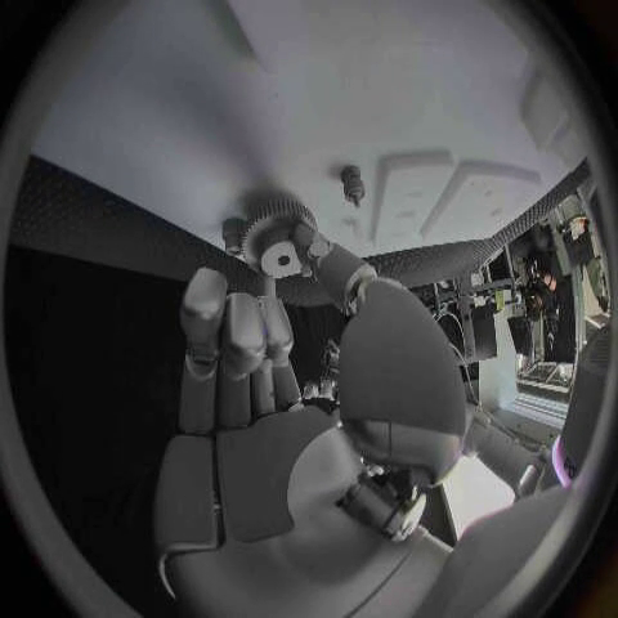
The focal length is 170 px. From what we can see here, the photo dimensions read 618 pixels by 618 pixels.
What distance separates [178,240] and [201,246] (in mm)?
28

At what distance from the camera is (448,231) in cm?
17.4

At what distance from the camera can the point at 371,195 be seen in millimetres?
122

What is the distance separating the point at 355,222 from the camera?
16.2 centimetres

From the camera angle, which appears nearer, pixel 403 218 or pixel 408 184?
pixel 408 184

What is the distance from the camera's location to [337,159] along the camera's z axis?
0.09m

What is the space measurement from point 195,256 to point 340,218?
0.563ft

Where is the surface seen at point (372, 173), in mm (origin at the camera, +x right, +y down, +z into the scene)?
(47, -75, 101)

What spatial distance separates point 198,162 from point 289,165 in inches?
2.12

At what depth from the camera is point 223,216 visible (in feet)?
0.41

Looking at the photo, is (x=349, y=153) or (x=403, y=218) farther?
(x=403, y=218)

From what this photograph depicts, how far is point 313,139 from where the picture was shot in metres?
0.08

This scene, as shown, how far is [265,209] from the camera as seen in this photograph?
11.5cm

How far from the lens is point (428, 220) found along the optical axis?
0.15 m

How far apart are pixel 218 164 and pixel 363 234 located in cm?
15.9

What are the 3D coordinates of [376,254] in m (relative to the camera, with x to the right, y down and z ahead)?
(0.110, -0.067, 0.247)

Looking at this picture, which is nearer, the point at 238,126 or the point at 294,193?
the point at 238,126

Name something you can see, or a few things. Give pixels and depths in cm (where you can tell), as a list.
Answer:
- small peg (349,184): 9.7 cm
- round toothed gear (273,237)
- board (323,90)
